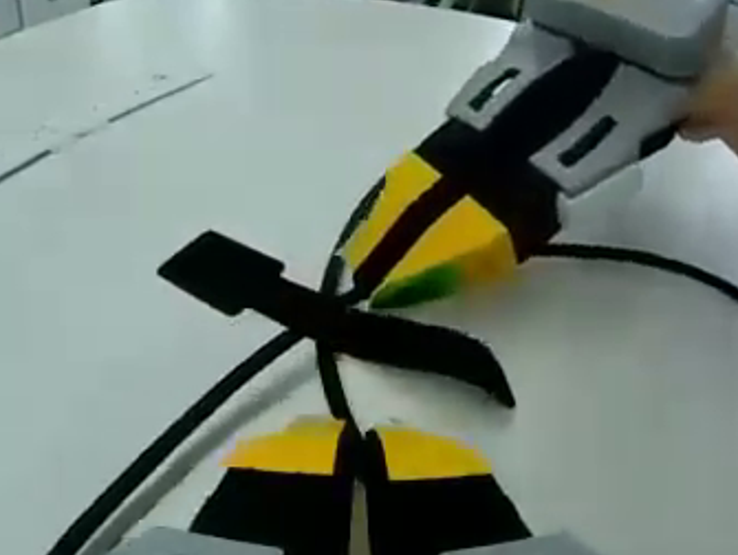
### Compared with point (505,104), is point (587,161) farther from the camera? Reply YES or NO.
NO

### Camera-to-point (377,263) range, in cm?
Roughly 16.0 cm from the viewpoint.

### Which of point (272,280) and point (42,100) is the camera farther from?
Point (42,100) is farther.

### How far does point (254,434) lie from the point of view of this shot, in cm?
Looks like 13.4 cm.

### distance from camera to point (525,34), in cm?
Roughly 17.0 cm from the viewpoint.

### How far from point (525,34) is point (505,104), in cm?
About 4.3 cm.

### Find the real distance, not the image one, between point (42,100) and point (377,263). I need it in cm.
I get 36.7 cm.

